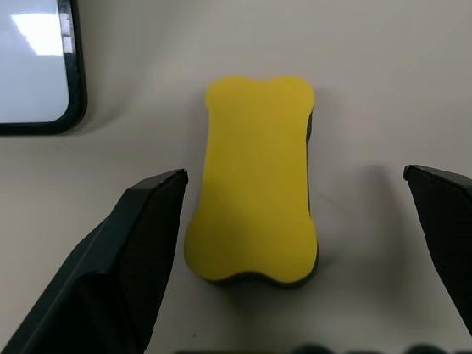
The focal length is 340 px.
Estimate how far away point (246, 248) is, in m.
0.091
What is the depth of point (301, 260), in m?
0.089
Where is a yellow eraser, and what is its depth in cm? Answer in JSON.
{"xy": [256, 176], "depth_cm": 9.9}
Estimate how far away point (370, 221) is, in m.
0.108
